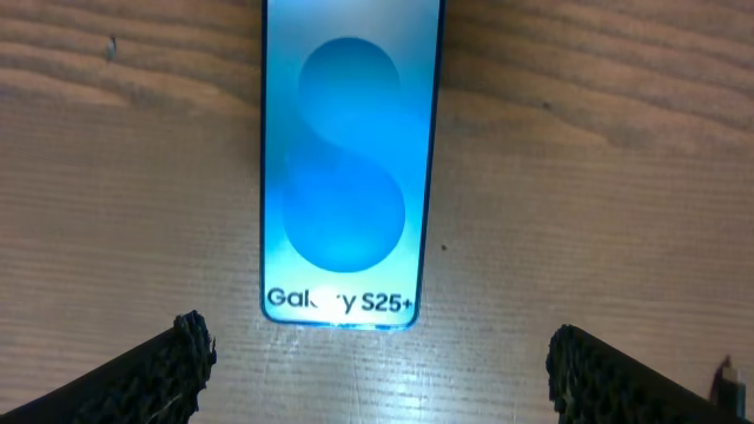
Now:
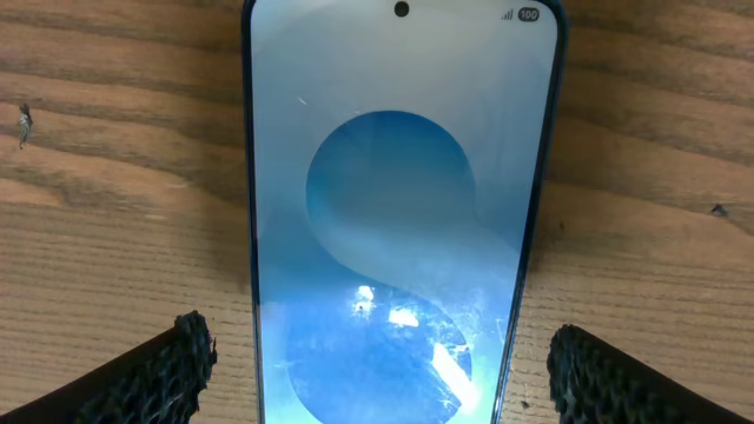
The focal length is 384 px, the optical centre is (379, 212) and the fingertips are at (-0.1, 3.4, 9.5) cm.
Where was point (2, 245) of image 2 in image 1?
[83, 136]
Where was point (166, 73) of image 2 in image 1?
[210, 18]
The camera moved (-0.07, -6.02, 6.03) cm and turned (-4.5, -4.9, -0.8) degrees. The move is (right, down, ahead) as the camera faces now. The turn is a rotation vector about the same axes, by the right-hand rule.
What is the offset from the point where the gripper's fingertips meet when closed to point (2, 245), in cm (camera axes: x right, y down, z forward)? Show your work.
Match in image 1: (83, 136)
Lens distortion: small
Corrected for the turn = (83, 136) rotated by (4.5, 4.9, 0.8) degrees = (129, 106)
Parallax in y = 106 - 245 = -139 px
Pixels from centre = 106 - 212 = -106 px
Depth = (focal length * move down - pixels from centre * move ahead) / parallax = (384 * (-6.02) - (-106) * 6.03) / (-139) = (-2311.68 - (-639.18)) / (-139) = -1672.5 / (-139) = 12.0 cm
Right of the camera = (x - centre x) * depth / focal length = (2 - 379) * 12.0 / 384 = -11.8 cm
Down from the camera = (y - centre y) * depth / focal length = (245 - 212) * 12.0 / 384 = 1.0 cm
From the fingertips = (right, down, depth) - fingertips = (-11.8, 1.0, 12.0) - (-0.1, 3.4, 9.5) = (-11.7, -2.4, 2.5) cm
Between the fingers? no
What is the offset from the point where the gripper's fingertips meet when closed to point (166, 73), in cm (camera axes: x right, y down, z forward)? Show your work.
Match in image 1: (210, 18)
Lens distortion: small
Corrected for the turn = (210, 18) rotated by (4.5, 4.9, 0.8) degrees = (244, -16)
Parallax in y = -16 - 73 = -89 px
Pixels from centre = -16 - 212 = -228 px
Depth = (focal length * move down - pixels from centre * move ahead) / parallax = (384 * (-6.02) - (-228) * 6.03) / (-89) = (-2311.68 - (-1374.84)) / (-89) = -936.84 / (-89) = 10.5 cm
Right of the camera = (x - centre x) * depth / focal length = (166 - 379) * 10.5 / 384 = -5.8 cm
Down from the camera = (y - centre y) * depth / focal length = (73 - 212) * 10.5 / 384 = -3.8 cm
From the fingertips = (right, down, depth) - fingertips = (-5.8, -3.8, 10.5) - (-0.1, 3.4, 9.5) = (-5.7, -7.2, 1.0) cm
Between the fingers? no
